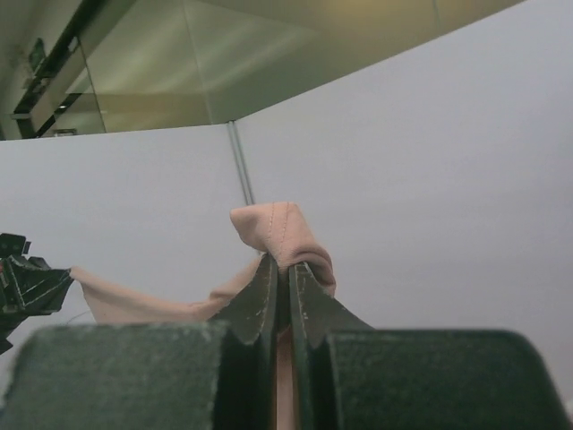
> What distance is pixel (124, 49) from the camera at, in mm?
3189 mm
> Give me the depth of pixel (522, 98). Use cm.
71.5 cm
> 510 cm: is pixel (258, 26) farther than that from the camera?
no
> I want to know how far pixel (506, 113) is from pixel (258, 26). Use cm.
177.7 cm
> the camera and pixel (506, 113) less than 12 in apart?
no
